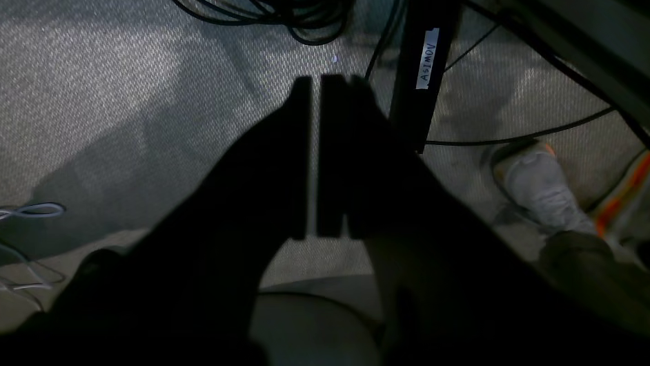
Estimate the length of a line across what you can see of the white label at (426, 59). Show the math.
Physical size ≈ 10.1 cm
Edge pixels: (422, 88), (432, 29)
Size in pixels = √((432 - 422)² + (88 - 29)²) = 60 px
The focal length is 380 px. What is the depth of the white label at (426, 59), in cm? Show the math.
Depth = focal length · physical size / size in pixels = 380 · 10.1 / 60 = 64.0 cm
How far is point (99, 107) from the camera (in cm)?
75.8
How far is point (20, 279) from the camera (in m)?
1.103
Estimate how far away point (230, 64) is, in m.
0.698
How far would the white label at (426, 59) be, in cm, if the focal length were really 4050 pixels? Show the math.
Depth = focal length · physical size / size in pixels = 4050 · 10.1 / 60 = 681.8 cm
